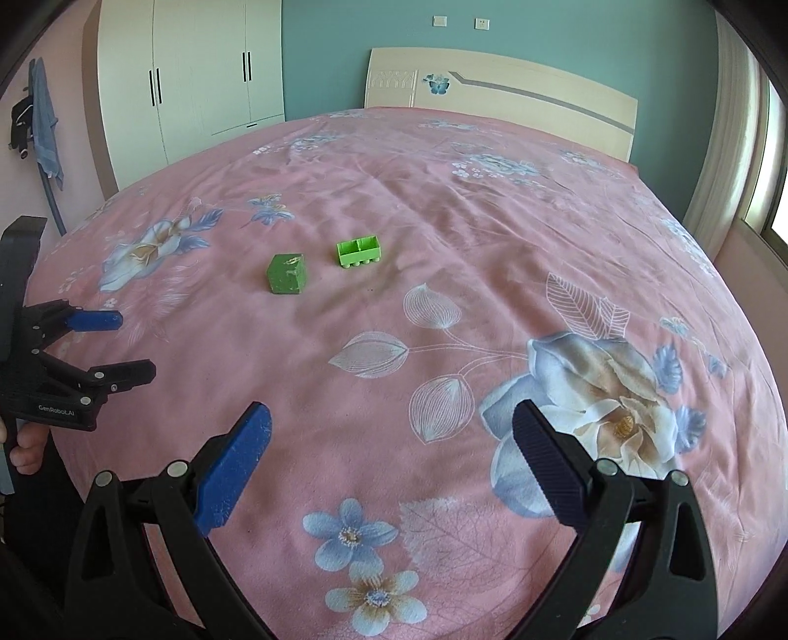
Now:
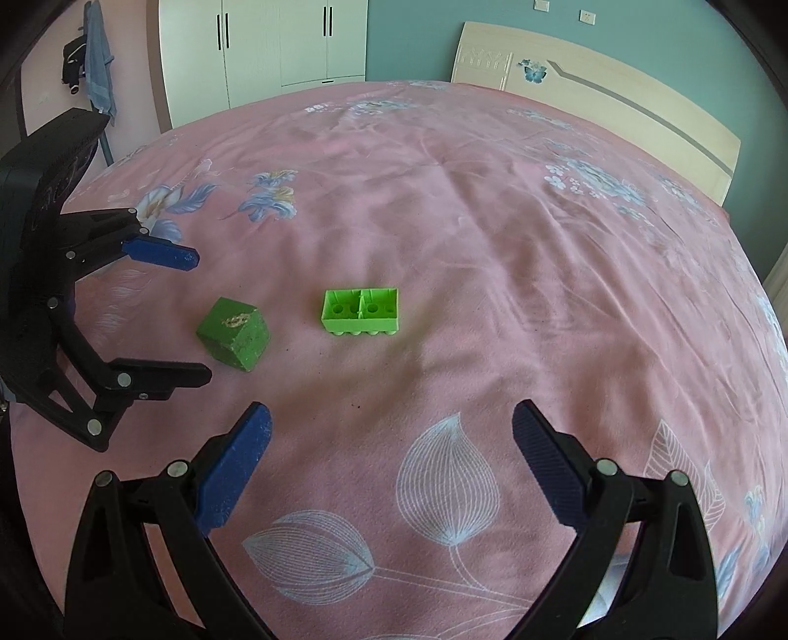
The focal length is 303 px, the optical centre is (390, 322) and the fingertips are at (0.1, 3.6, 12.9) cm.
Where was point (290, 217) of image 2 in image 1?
[292, 219]
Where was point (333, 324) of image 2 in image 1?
[345, 258]
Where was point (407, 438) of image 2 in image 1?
[402, 293]
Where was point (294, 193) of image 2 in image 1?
[286, 206]
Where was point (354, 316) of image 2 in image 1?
[356, 251]
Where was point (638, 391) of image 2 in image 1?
[529, 262]
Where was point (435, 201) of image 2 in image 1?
[379, 198]
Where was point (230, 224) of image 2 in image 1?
[249, 229]
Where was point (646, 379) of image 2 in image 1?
[533, 257]
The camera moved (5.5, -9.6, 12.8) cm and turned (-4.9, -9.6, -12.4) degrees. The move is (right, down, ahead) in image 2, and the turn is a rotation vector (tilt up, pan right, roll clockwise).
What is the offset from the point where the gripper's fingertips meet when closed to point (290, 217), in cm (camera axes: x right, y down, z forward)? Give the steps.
Match in image 1: (292, 219)
Lens distortion: small
Without the rotation = (292, 219) rotated by (4.9, 9.6, 12.4) degrees = (370, 180)
Parallax in x = 370 - 290 = 80 px
Pixels from centre = 370 - 390 = -20 px
Depth = (focal length · move right - pixels from centre · move ahead) / parallax = (303 · 5.5 - (-20) · 12.8) / 80 = (1666.5 - (-256)) / 80 = 1922.5 / 80 = 24.0 cm
Right of the camera ≈ -8.6 cm
Down from the camera ≈ -9.1 cm
Offset = (right, down, depth) - fingertips = (-8.6, -9.1, 24.0) - (0.1, 3.6, 12.9) = (-8.7, -12.7, 11.1) cm
If I closed now, would that point be between the fingertips? no
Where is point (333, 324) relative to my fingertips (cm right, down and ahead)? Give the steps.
Match in image 1: (345, 258)
Lens distortion: small
Without the rotation = (345, 258) rotated by (4.9, 9.6, 12.4) degrees = (413, 228)
Parallax in y = 228 - 324 = -96 px
Pixels from centre = 228 - 322 = -94 px
Depth = (focal length · move down - pixels from centre · move ahead) / parallax = (303 · (-9.6) - (-94) · 12.8) / (-96) = (-2908.8 - (-1203.2)) / (-96) = -1705.6 / (-96) = 17.8 cm
Right of the camera = (x - centre x) · depth / focal length = (333 - 390) · 17.8 / 303 = -3.3 cm
Down from the camera = (y - centre y) · depth / focal length = (324 - 322) · 17.8 / 303 = 0.1 cm
Offset = (right, down, depth) - fingertips = (-3.3, 0.1, 17.8) - (0.1, 3.6, 12.9) = (-3.4, -3.5, 4.9) cm
If I closed now, would that point be between the fingertips? no
